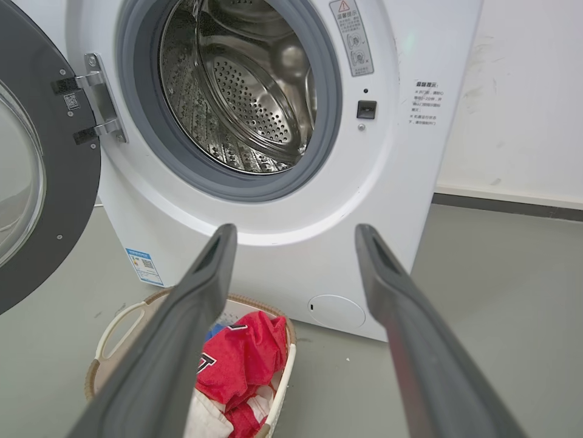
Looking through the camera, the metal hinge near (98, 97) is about 464 millimeters away.
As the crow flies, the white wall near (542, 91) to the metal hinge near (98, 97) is 1019 millimeters.
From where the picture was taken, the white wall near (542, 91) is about 765 millimeters away.
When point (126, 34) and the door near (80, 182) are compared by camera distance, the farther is the door near (80, 182).
